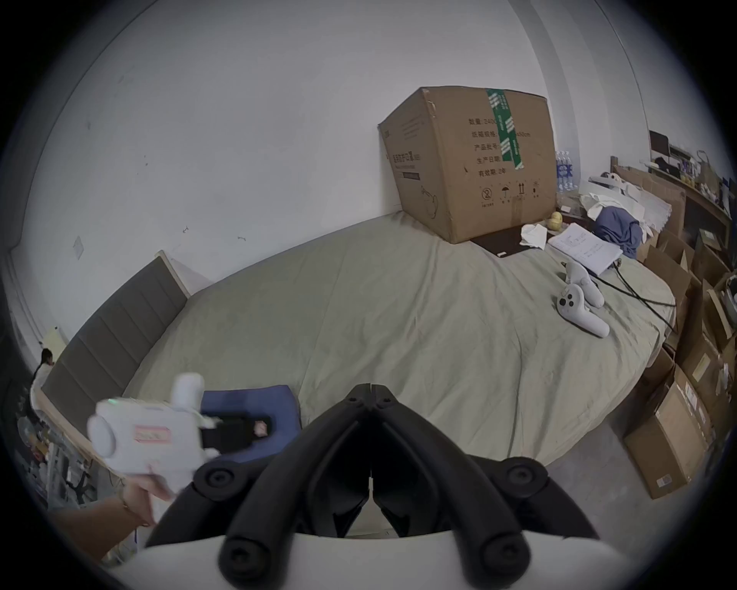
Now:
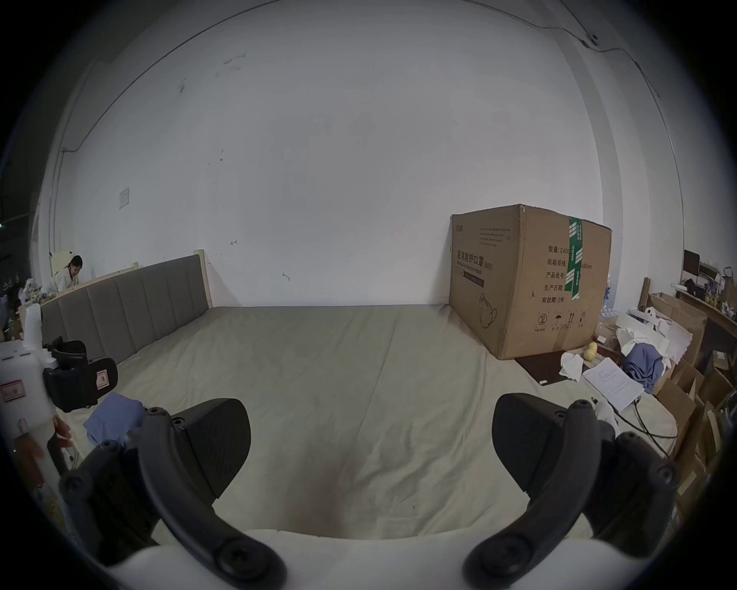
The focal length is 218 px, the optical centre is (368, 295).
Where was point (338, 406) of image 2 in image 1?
[298, 325]
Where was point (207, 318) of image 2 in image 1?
[188, 306]
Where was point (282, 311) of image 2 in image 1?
[248, 271]
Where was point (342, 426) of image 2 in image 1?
[302, 340]
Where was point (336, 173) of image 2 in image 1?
[252, 126]
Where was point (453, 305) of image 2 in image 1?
[405, 209]
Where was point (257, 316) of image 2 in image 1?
[228, 284]
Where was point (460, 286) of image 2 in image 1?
[404, 188]
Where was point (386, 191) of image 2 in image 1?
[305, 123]
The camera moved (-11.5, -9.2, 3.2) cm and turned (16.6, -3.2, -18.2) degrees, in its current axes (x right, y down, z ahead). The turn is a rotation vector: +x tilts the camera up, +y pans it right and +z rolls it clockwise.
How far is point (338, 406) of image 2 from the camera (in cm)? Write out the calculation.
Match in image 1: (298, 325)
Lens distortion: too large to triangulate
Depth by eye ≈ 47.1 cm
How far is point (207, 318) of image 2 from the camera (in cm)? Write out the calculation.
Match in image 1: (188, 306)
Lens distortion: too large to triangulate
Depth by eye ≈ 101.6 cm
